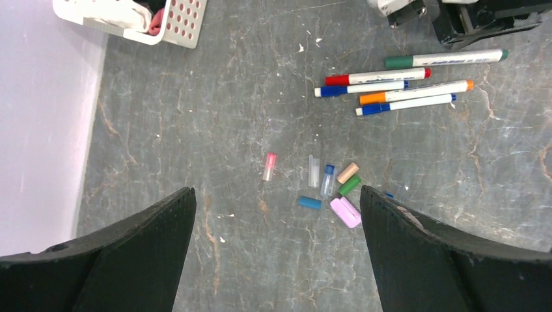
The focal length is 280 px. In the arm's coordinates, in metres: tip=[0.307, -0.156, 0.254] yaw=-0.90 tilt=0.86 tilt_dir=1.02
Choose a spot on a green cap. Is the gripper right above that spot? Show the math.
Green cap: pixel (399, 62)
Where the gripper would land: (346, 155)
Gap right in the picture ≈ 0.062 m
Gap up in the picture ≈ 0.113 m
Picture right, in the arm's axes = (cos(yaw), sin(yaw)) = (cos(-0.90), sin(-0.90)) = (0.622, -0.783)
Picture up, in the arm's axes = (-sin(yaw), cos(yaw)) = (0.783, 0.622)
Move = gap right · picture right + gap up · picture up = 0.062 · (0.622, -0.783) + 0.113 · (0.783, 0.622) = (0.127, 0.022) m
Target = tip + move = (0.307, -0.156) + (0.127, 0.022) = (0.434, -0.134) m
Distance to move = √(0.127² + 0.022²) = 0.129 m
Lined up (within 0.02 m)? 0.129 ≥ 0.02, so no
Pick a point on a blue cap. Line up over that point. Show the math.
Blue cap: pixel (328, 170)
Where the gripper would land: (346, 155)
Gap right in the picture ≈ -0.021 m
Gap up in the picture ≈ -0.020 m
Picture right, in the arm's axes = (cos(yaw), sin(yaw)) = (cos(-0.90), sin(-0.90)) = (0.622, -0.783)
Picture up, in the arm's axes = (-sin(yaw), cos(yaw)) = (0.783, 0.622)
Move = gap right · picture right + gap up · picture up = -0.021 · (0.622, -0.783) + (-0.020) · (0.783, 0.622) = (-0.029, 0.004) m
Target = tip + move = (0.307, -0.156) + (-0.029, 0.004) = (0.278, -0.152) m
Distance to move = √((-0.029)² + 0.004²) = 0.029 m
Already lined up (within 0.02 m)? 0.029 ≥ 0.02, so no
